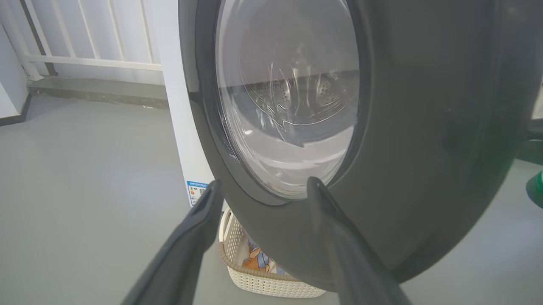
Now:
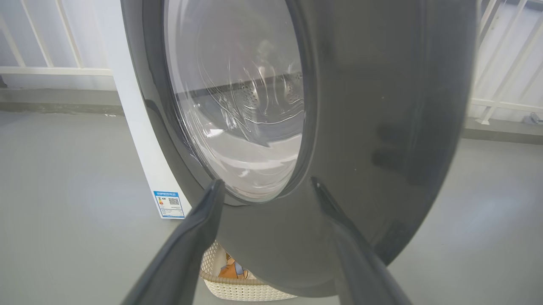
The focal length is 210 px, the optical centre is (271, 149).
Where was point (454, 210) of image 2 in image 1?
[487, 229]
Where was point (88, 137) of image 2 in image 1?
[127, 126]
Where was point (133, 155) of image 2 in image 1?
[167, 146]
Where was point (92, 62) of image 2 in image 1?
[134, 56]
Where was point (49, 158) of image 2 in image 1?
[92, 142]
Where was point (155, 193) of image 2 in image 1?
[188, 183]
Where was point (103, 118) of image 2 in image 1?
[141, 109]
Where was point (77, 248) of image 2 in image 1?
[115, 227]
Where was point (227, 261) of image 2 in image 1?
[250, 254]
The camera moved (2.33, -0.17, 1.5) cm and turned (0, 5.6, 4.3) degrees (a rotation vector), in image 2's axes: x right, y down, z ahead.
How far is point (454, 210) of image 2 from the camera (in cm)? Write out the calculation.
Same point in image 1: (487, 229)
Lens distortion: too large to triangulate
Depth ≈ 74.4 cm
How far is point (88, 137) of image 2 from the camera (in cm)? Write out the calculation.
Same point in image 1: (127, 126)
Lens distortion: small
Without the rotation = (127, 126) rotated by (0, -5.6, -4.3) degrees = (93, 137)
Shift in x = 93 − 88 = 5 px, too small to triangulate
Depth ≈ 98.7 cm
